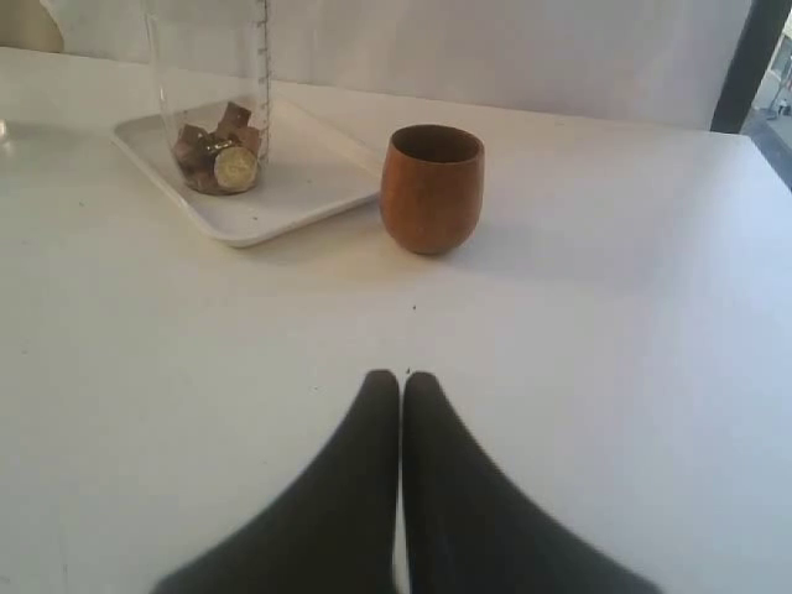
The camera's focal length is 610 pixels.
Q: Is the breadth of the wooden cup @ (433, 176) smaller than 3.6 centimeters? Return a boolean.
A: False
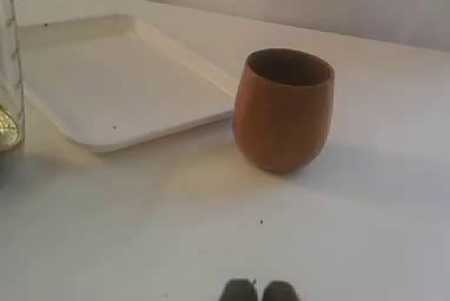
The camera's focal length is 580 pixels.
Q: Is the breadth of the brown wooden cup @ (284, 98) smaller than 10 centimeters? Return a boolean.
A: True
